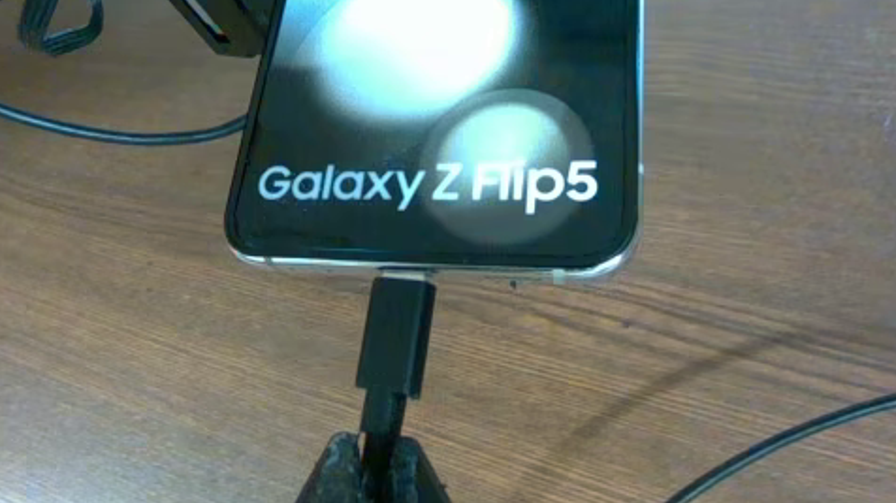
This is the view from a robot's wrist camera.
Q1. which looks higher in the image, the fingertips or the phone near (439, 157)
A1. The phone near (439, 157)

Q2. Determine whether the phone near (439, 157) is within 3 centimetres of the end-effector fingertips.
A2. Nope

